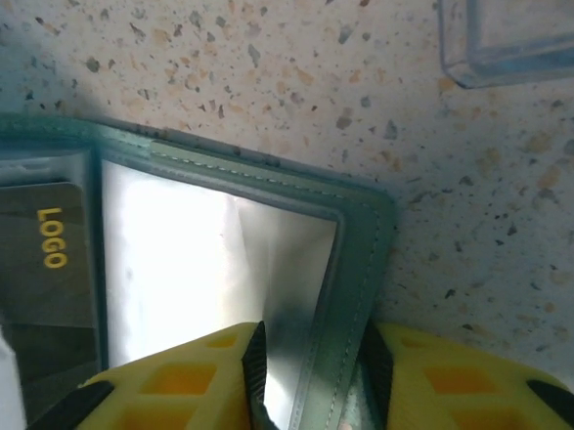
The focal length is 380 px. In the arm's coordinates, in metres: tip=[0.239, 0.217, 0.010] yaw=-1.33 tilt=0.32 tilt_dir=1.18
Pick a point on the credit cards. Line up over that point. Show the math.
Credit cards: at (40, 254)
Spot straight below the gripper: (316, 340)
Offset right in the image ≈ -0.068 m
Offset up in the image ≈ 0.020 m
Image right, in the arm's axes = (cos(yaw), sin(yaw)) = (cos(-1.33), sin(-1.33)) = (0.238, -0.971)
Image up, in the arm's axes = (-sin(yaw), cos(yaw)) = (0.971, 0.238)
Move = offset right · image right + offset up · image up = -0.068 · (0.238, -0.971) + 0.020 · (0.971, 0.238) = (0.003, 0.071) m
Goal = tip + move = (0.239, 0.217) + (0.003, 0.071) = (0.242, 0.288) m
Length of the move = √(0.003² + 0.071²) = 0.071 m
Lined up before the move (within 0.02 m)? 0.071 ≥ 0.02, so no
